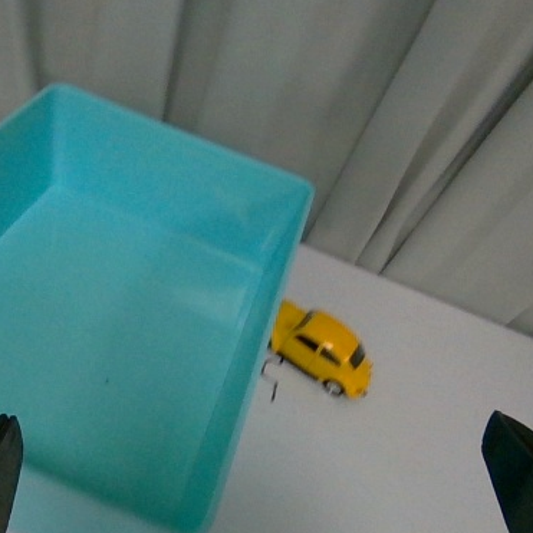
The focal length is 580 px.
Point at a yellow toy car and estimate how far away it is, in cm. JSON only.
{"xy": [312, 339], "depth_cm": 45.1}
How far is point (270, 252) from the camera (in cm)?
52.3
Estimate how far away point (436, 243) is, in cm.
53.5
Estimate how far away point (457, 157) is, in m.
0.484
